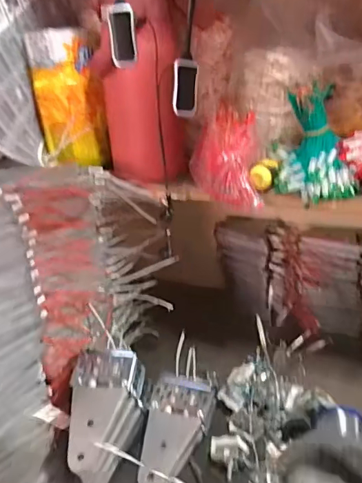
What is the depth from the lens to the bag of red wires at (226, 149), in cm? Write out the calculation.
Edge pixels: (221, 103), (230, 204)
Real size parallel to the image plane ≈ 11.9 cm
Apparent size = √((230 − 221)² + (204 − 103)²) = 101 px
Focal length ≈ 440 px
Depth = focal length × real size ÷ apparent size = 440 × 11.9 ÷ 101 = 51.8 cm
